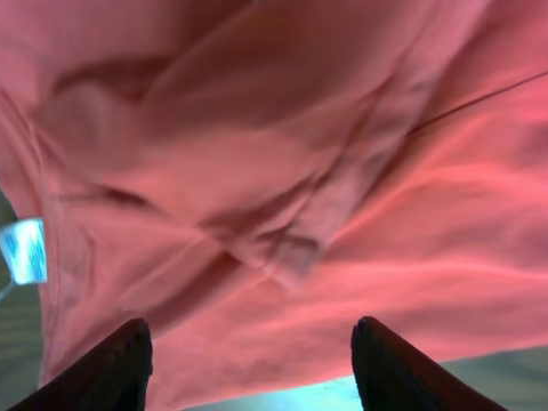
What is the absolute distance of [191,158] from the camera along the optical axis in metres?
0.17

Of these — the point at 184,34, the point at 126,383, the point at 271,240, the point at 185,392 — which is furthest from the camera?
the point at 185,392

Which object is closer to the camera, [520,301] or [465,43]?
[465,43]

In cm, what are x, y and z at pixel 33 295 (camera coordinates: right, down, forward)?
(-12.4, 4.6, 18.3)

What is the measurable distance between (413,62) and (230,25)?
0.08 metres

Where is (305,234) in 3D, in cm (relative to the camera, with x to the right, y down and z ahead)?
(1.5, 1.4, 18.0)

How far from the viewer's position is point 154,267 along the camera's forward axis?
0.18 m

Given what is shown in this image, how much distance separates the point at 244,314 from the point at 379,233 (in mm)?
78

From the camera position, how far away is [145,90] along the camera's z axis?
160mm

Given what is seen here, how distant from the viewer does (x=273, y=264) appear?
182 millimetres

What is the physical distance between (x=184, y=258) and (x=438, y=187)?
0.411 ft

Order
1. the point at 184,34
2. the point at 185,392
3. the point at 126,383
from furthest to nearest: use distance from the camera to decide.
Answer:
the point at 185,392, the point at 184,34, the point at 126,383

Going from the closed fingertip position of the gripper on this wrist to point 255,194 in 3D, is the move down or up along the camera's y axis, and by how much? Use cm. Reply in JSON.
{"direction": "up", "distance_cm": 3.9}

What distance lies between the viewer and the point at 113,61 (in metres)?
0.16

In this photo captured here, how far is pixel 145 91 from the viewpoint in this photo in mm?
160

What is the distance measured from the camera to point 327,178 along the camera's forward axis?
173mm

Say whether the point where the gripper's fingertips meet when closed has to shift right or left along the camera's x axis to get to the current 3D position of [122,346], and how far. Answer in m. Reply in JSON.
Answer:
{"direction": "left", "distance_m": 0.024}

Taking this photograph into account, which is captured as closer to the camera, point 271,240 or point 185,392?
point 271,240

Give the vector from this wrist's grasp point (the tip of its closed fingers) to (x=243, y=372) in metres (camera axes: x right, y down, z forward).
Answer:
(-0.010, 0.056, 0.104)

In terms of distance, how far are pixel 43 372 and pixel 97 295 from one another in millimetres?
60

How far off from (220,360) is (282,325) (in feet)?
0.13

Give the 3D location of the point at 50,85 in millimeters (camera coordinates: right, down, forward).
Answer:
(-99, -53, 158)

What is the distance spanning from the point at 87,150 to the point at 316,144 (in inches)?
4.14

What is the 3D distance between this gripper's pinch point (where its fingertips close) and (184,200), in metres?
0.09

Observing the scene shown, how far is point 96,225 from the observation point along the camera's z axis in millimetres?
175

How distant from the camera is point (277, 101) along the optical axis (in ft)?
0.54

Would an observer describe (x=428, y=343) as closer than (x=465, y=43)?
No
